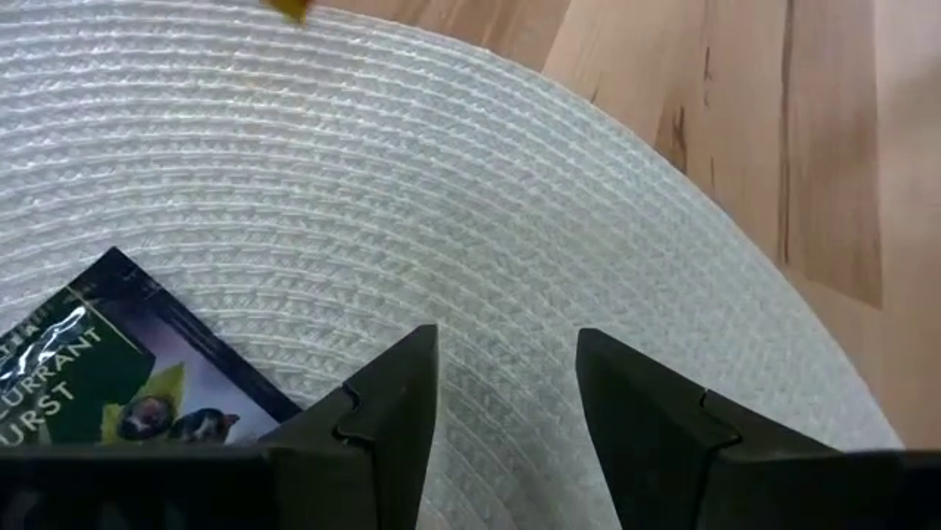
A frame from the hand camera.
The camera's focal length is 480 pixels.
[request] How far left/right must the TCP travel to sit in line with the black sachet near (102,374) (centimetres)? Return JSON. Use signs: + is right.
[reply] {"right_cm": -8.7}
